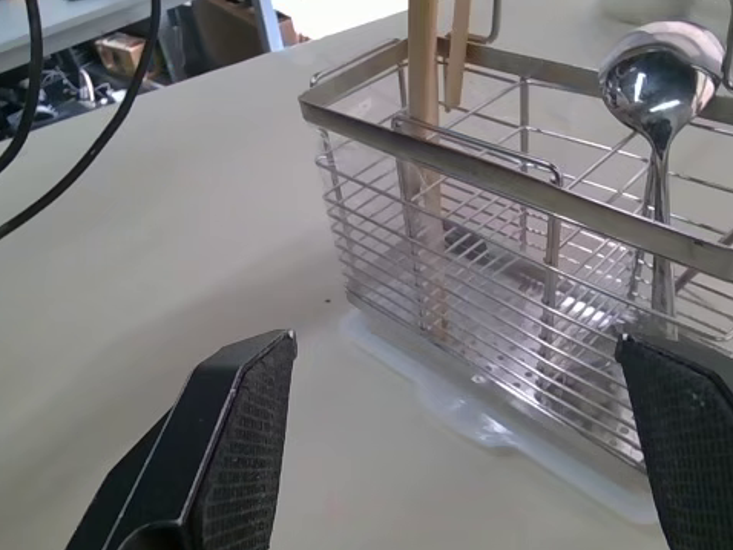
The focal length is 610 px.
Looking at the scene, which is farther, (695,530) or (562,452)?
(562,452)

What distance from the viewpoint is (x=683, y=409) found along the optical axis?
7.9 centimetres

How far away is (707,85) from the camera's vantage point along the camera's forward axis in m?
0.206

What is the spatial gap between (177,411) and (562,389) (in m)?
0.238

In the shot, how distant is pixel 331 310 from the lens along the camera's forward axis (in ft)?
1.195

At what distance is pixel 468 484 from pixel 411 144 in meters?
0.150

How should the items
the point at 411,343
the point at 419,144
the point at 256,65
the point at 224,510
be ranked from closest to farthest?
the point at 224,510 → the point at 419,144 → the point at 411,343 → the point at 256,65

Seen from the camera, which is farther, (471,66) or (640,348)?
(471,66)

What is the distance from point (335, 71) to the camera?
292mm

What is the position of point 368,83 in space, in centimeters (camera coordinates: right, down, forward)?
(0.1, -9.4, 30.1)

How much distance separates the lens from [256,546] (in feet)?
0.242

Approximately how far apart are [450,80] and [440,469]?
18.0cm

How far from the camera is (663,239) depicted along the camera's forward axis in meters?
0.178

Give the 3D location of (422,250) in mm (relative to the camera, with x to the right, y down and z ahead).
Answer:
(28, -12, 301)

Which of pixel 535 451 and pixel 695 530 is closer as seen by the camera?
pixel 695 530

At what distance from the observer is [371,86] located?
0.322 meters

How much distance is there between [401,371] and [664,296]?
5.86 inches

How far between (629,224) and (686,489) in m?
0.120

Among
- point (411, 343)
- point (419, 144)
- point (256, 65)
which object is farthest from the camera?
point (256, 65)

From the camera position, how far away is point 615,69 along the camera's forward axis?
0.710 feet

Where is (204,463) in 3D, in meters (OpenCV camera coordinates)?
(-0.017, 0.020, 0.062)

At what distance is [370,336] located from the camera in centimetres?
34.2

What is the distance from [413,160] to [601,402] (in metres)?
0.137
